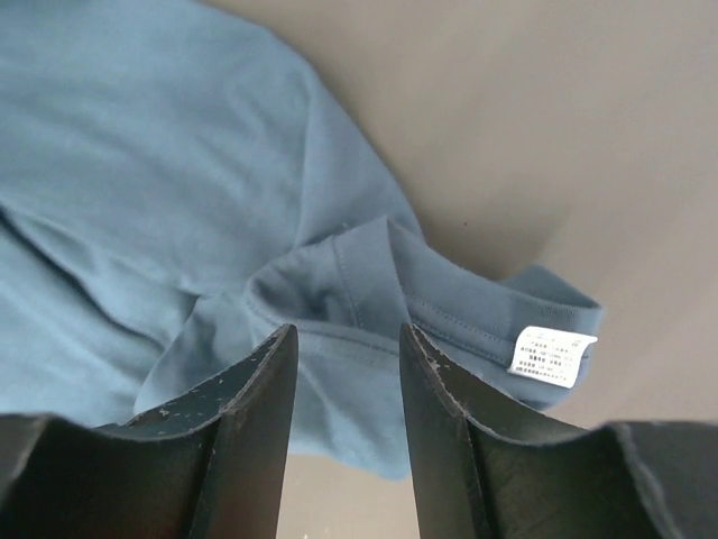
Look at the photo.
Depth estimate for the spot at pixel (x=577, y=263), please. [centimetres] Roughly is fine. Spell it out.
twenty-four centimetres
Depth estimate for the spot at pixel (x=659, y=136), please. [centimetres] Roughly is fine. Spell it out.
twenty-two centimetres
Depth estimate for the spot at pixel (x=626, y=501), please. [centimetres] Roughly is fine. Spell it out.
three centimetres
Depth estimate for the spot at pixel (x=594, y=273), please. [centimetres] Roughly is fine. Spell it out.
twenty-four centimetres
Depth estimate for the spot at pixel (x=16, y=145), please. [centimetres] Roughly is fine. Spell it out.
twenty-one centimetres
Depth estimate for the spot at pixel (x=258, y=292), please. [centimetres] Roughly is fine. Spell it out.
nineteen centimetres
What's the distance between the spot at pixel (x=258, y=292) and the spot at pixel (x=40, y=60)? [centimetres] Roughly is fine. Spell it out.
fifteen centimetres
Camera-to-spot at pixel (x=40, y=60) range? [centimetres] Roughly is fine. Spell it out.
twenty centimetres
